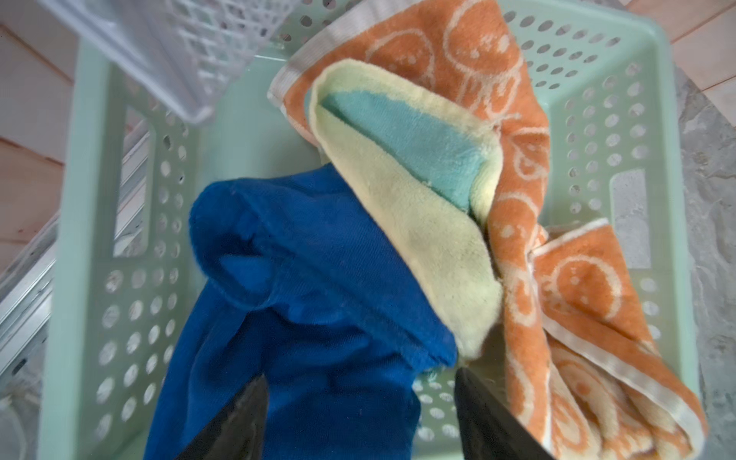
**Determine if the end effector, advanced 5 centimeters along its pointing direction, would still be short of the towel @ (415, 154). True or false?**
True

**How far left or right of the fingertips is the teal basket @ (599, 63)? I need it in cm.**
Right: 18.7 centimeters

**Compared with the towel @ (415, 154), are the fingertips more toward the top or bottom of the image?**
Bottom

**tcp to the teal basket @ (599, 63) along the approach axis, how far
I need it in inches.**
6.7 inches

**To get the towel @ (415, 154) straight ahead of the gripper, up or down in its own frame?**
Up

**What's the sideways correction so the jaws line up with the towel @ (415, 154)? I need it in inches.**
Right: 1.2 inches

